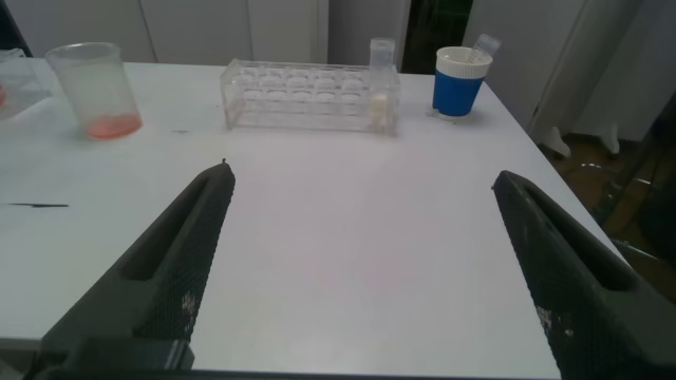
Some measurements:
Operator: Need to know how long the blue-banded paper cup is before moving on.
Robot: It measures roughly 102 millimeters.
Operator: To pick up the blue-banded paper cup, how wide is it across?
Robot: Maybe 63 millimeters.
